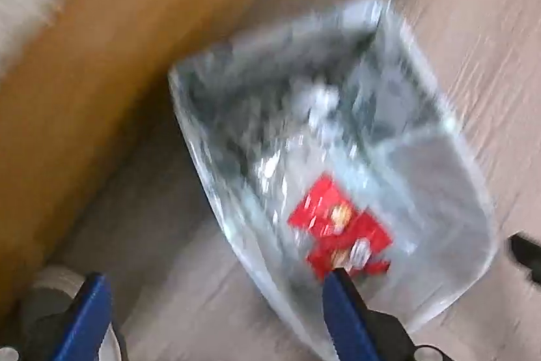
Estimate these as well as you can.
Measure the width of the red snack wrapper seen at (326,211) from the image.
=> It measures about 2.2 inches.
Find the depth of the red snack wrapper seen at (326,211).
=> It's 16.2 inches away.
